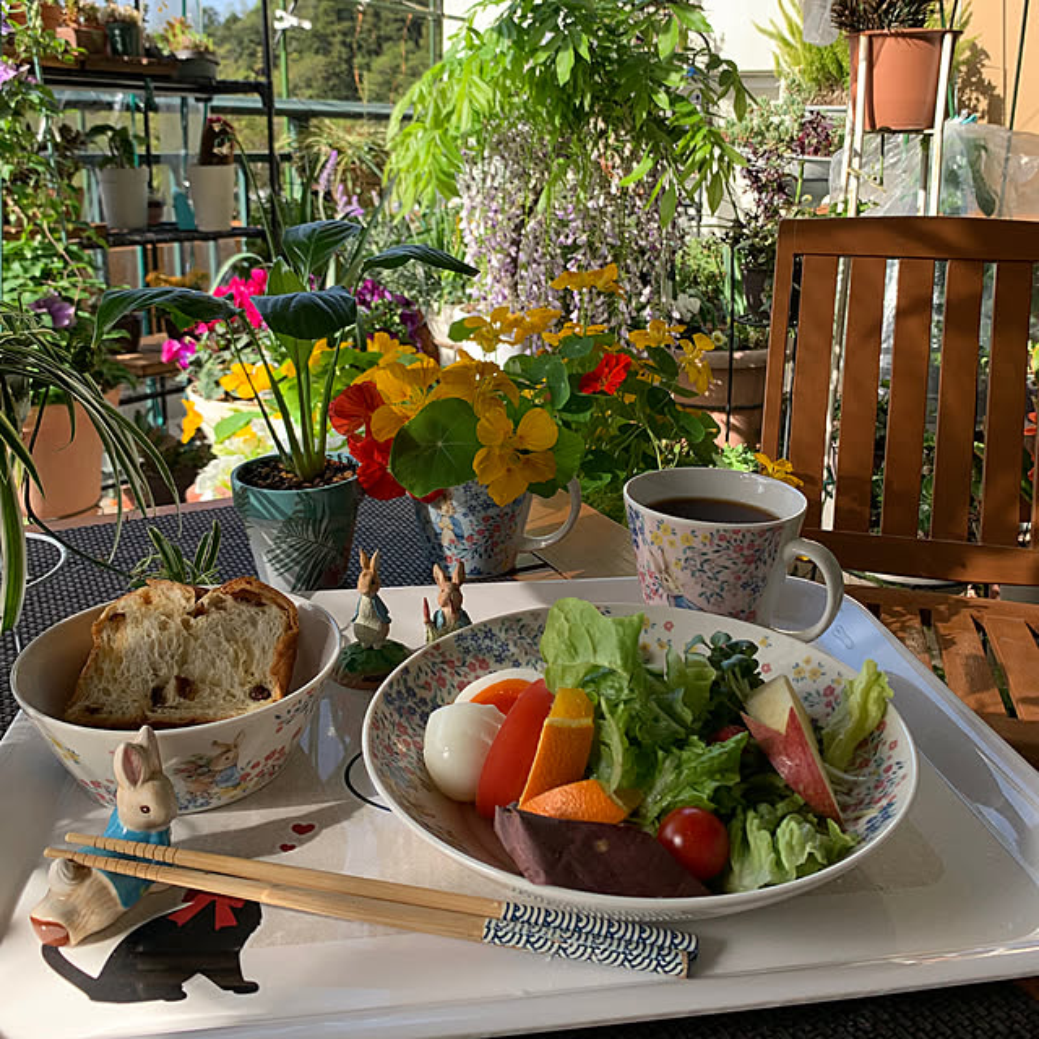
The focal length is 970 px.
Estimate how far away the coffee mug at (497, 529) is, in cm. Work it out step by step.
Edges: (416, 519), (579, 513)
Actual size ≈ 14.8 cm
Size in pixels = sqrt((579 - 416)^2 + (519 - 513)^2) = 163 px
Distance from the camera = focal length * actual size / size in pixels = 970 * 14.8 / 163 = 88.1 cm
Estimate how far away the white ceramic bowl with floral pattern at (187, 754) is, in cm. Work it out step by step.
Edges: (10, 678), (334, 670)
Actual size ≈ 17.4 cm
Size in pixels = sqrt((334 - 10)^2 + (678 - 670)^2) = 324 px
Distance from the camera = focal length * actual size / size in pixels = 970 * 17.4 / 324 = 52.1 cm
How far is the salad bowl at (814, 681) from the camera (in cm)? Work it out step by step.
Edges: (364, 764), (920, 764)
Actual size ≈ 30.1 cm
Size in pixels = 920 - 364 = 556 px
Distance from the camera = focal length * actual size / size in pixels = 970 * 30.1 / 556 = 52.5 cm
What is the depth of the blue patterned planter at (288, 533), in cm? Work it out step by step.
Edges: (278, 456), (278, 589)
Actual size ≈ 11.3 cm
Size in pixels = 589 - 456 = 133 px
Distance from the camera = focal length * actual size / size in pixels = 970 * 11.3 / 133 = 82.4 cm
